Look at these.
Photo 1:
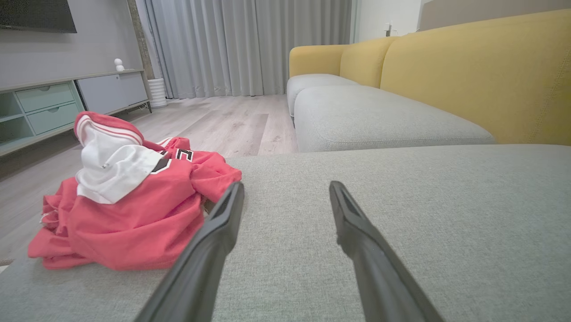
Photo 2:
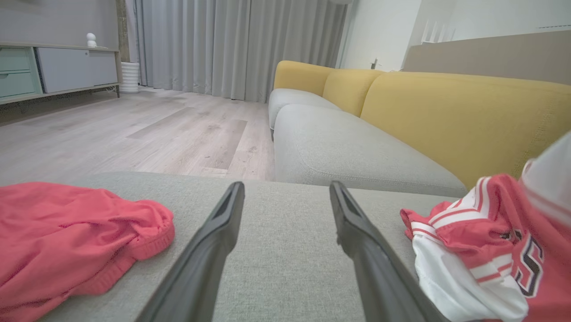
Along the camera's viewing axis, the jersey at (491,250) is 19.2 centimeters out.
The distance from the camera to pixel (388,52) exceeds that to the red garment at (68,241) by 176.2 centimeters.
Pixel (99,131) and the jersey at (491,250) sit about 193.5 centimeters from each other.
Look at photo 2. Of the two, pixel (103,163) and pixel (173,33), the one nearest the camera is pixel (103,163).
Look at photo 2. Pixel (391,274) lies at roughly 6.2 centimeters from the camera.
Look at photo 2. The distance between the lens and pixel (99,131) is 143.6 centimeters.
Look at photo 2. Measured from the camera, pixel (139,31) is 305.3 centimeters away.
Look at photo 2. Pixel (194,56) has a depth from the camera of 326.1 centimeters.
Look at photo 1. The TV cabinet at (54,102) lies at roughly 149.2 centimeters from the camera.
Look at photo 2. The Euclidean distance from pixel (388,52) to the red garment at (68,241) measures 235.4 centimeters.
